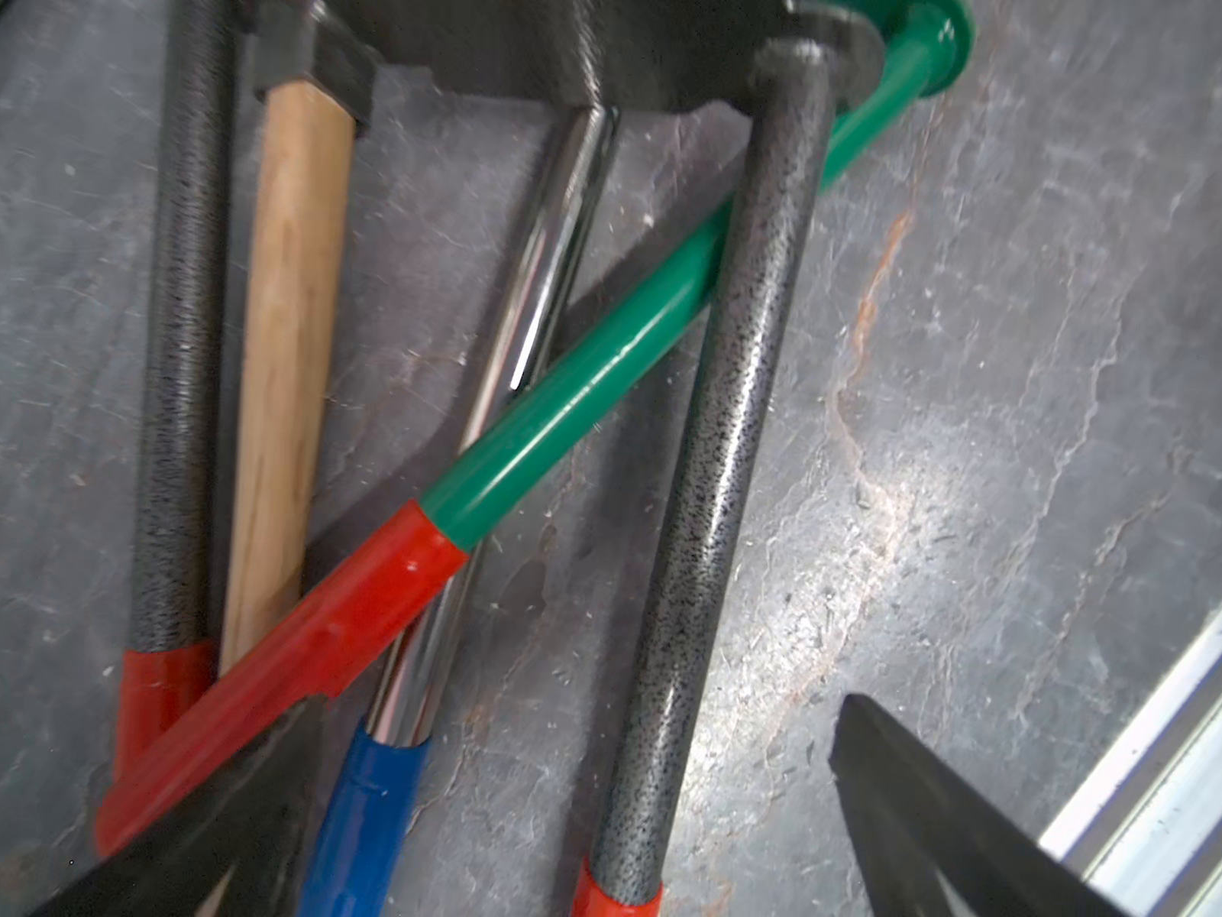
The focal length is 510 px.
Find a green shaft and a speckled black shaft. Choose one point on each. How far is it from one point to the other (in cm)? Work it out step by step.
Green shaft: at (550, 418), depth ~ 15.1 cm
Speckled black shaft: at (783, 154), depth ~ 14.0 cm
Difference in the image plane ~ 9.3 cm
Depth difference = 15.1 - 14.0 = 1.1 cm
Distance = sqrt(difference in the image plane**2 + depth difference**2) = sqrt(9.3**2 + 1.1**2) = 9.4 cm
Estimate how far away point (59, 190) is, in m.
0.21
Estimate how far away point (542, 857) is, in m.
0.18
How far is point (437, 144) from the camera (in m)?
0.21
